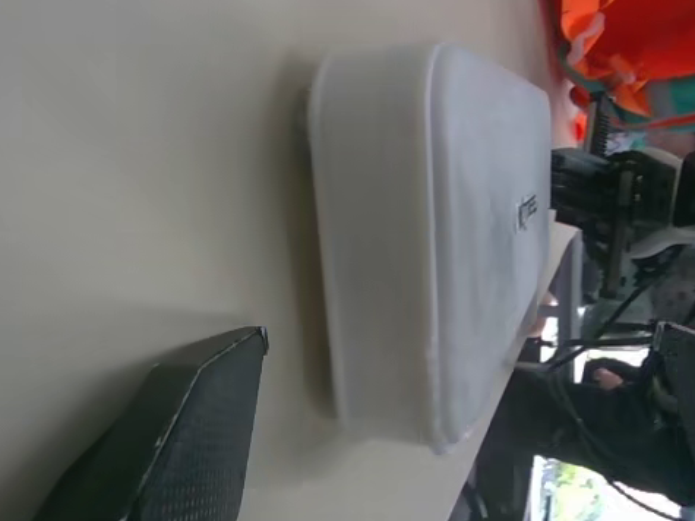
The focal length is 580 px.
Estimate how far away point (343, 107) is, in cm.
10.3
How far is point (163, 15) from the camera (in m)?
0.08
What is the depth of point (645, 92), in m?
0.48
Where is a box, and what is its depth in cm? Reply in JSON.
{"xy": [426, 230], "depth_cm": 10.4}
